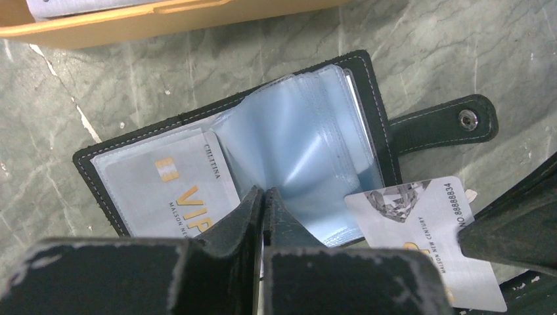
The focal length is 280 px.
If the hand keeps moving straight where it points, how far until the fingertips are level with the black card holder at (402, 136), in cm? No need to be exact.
3 cm.
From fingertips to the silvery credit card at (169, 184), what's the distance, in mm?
50 mm.
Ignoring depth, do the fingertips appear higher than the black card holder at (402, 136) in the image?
No.
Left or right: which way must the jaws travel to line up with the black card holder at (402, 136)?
Right.
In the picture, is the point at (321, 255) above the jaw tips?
No.
